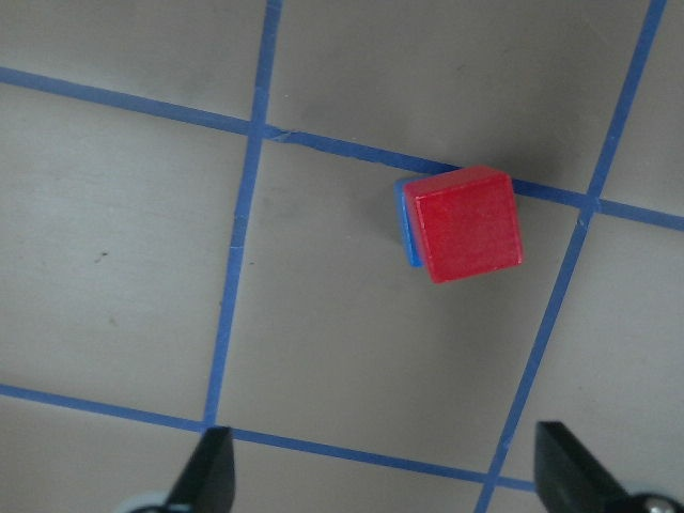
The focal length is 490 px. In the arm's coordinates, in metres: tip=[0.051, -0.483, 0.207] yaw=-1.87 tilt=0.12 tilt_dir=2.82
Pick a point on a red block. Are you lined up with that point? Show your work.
Red block: pixel (462, 211)
Going straight down, the gripper lands at: (361, 276)
Offset right in the picture ≈ 0.050 m
Offset up in the picture ≈ 0.058 m
Picture right, in the arm's axes = (cos(yaw), sin(yaw)) = (cos(-1.87), sin(-1.87)) = (-0.295, -0.956)
Picture up, in the arm's axes = (-sin(yaw), cos(yaw)) = (0.956, -0.295)
Move = offset right × picture right + offset up × picture up = 0.050 × (-0.295, -0.956) + 0.058 × (0.956, -0.295) = (0.041, -0.065) m
Goal = tip + move = (0.051, -0.483) + (0.041, -0.065) = (0.092, -0.548) m
Distance to move = √(0.041² + (-0.065)²) = 0.077 m
Lined up (within 0.02 m)? 0.077 ≥ 0.02, so no
